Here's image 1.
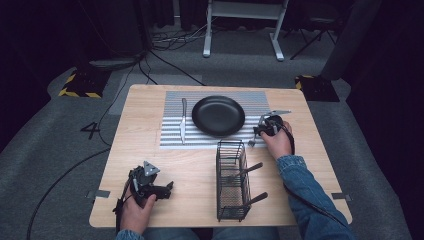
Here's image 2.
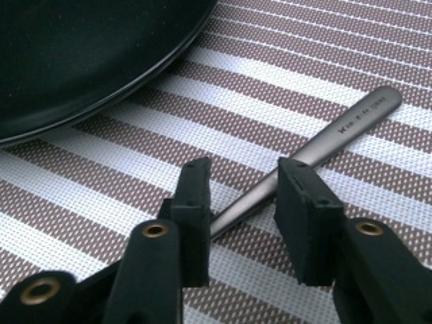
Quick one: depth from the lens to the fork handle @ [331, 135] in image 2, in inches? That's 4.7 in.
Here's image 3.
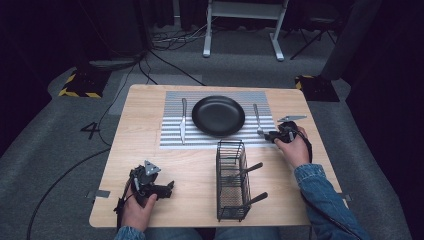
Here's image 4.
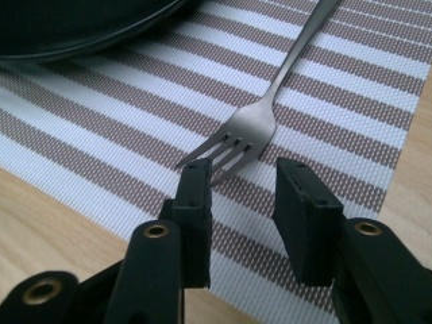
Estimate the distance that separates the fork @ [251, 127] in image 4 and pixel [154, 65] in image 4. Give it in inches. ~2.7 in
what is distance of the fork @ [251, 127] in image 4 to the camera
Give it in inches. Its depth is about 5.7 in.
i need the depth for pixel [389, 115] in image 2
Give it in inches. Maybe 5.0 in.
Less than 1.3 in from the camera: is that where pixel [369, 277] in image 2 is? nope
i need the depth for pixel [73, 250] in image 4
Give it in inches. It's roughly 5.0 in from the lens.
